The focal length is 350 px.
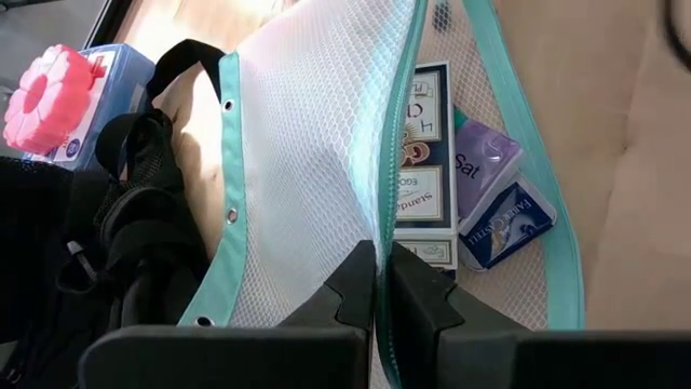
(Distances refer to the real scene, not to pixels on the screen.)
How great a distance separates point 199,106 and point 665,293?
0.385 m

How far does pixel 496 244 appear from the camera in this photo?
182 mm

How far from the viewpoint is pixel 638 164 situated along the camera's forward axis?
18.3cm

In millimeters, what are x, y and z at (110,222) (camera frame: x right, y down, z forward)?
(-166, 17, 242)

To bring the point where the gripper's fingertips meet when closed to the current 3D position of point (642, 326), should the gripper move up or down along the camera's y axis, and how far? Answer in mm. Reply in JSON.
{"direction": "down", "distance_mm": 43}

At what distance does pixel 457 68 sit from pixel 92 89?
383mm

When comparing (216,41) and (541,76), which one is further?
(216,41)

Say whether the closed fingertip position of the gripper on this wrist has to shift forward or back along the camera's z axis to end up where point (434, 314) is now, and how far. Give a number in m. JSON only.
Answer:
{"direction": "back", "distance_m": 0.047}

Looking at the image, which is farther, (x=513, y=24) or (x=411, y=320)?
(x=513, y=24)

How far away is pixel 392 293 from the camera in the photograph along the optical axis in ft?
0.283

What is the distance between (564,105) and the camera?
207 millimetres

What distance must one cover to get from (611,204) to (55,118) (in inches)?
19.18

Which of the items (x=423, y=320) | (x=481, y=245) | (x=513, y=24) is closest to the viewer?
(x=423, y=320)

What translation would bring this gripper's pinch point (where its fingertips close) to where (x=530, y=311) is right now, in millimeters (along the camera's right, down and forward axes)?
(85, 41, 72)

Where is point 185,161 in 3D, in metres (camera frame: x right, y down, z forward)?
(-0.160, -0.035, 0.341)

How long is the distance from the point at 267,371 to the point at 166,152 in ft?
1.115

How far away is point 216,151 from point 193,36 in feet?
0.574

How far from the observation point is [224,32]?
14.90 inches

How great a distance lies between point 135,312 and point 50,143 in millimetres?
269

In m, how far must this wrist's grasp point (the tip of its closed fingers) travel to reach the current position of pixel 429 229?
0.071

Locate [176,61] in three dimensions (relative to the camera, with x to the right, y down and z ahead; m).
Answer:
(-0.184, -0.146, 0.372)

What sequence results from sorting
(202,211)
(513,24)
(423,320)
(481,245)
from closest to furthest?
(423,320) < (481,245) < (513,24) < (202,211)

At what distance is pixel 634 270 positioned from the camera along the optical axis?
0.563 ft

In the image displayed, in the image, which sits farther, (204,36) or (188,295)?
(204,36)

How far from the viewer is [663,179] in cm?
17.6

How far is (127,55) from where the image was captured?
38.3 cm

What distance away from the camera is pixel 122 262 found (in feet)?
0.725
